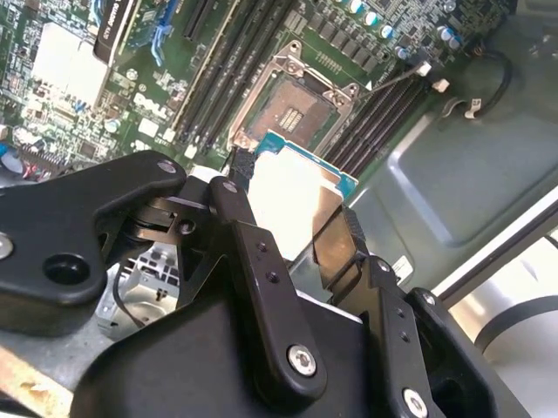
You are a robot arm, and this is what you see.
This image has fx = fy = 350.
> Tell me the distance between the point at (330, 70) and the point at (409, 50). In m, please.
~0.061 metres
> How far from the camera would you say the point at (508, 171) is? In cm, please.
About 19.8 centimetres.
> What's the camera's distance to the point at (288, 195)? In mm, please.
145 millimetres or so.
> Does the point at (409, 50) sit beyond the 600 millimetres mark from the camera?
Nope.
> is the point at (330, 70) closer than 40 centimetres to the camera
Yep.
